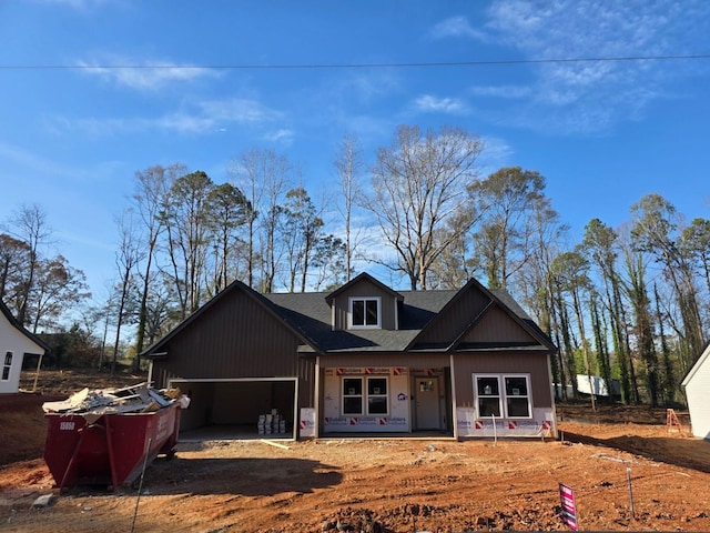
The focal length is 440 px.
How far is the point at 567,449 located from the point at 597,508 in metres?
6.13

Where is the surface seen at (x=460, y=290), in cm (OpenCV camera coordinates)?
(397, 89, 1659)

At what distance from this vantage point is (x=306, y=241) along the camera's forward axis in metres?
33.6

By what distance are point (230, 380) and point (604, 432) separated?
16.8 m

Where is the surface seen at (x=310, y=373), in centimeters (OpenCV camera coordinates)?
(-156, 372, 1539)

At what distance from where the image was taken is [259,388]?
1928 cm

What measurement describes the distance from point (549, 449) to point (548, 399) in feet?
6.55

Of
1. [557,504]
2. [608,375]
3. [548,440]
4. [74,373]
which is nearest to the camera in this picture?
[557,504]

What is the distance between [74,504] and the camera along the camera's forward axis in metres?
7.50

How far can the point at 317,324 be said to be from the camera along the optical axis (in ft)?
57.8

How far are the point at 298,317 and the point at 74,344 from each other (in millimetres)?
23708

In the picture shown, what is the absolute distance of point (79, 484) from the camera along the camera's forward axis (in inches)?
328

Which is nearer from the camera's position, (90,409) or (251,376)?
(90,409)

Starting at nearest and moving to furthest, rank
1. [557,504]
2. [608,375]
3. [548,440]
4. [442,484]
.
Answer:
[557,504], [442,484], [548,440], [608,375]

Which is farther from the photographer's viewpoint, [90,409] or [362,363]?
[362,363]

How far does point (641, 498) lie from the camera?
775cm

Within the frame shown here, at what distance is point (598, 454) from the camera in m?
11.8

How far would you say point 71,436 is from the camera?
7984 millimetres

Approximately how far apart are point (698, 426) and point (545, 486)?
1618 cm

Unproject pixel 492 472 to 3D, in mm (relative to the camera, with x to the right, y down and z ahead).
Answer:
(3057, 4592, 9883)

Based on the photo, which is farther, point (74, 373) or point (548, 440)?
point (74, 373)

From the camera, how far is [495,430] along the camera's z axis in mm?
14312

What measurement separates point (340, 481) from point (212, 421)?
11825 mm
